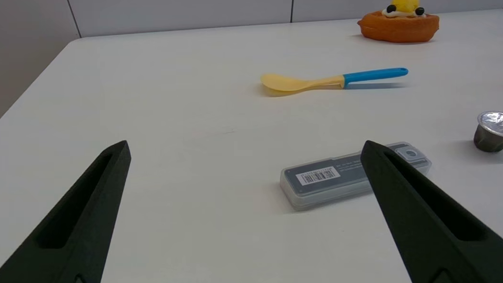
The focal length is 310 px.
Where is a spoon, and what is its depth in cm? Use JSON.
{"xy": [278, 82], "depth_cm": 38.6}
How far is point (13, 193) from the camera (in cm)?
27.4
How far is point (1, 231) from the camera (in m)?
0.243
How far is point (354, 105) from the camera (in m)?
0.354
